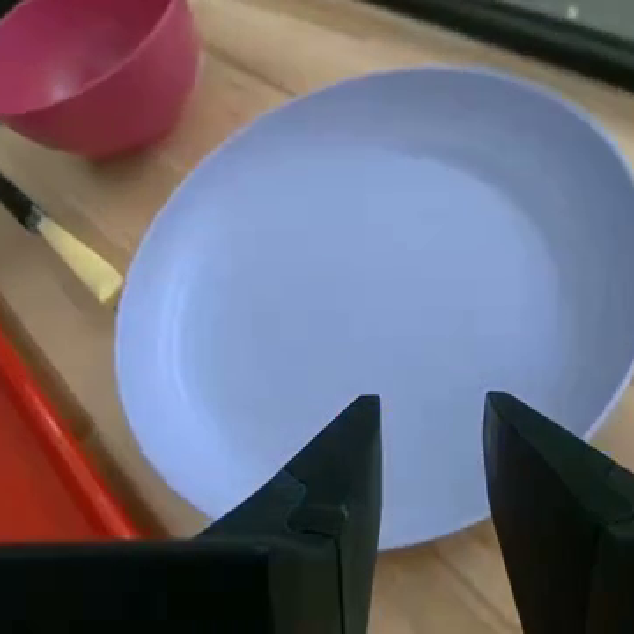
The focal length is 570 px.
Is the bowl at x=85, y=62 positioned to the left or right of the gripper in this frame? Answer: left
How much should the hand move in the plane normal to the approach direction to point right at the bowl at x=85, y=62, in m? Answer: left: 0.227, then up: 0.086
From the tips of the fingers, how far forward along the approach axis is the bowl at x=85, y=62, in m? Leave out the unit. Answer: 0.364
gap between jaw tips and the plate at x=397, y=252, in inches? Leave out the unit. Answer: 7.8
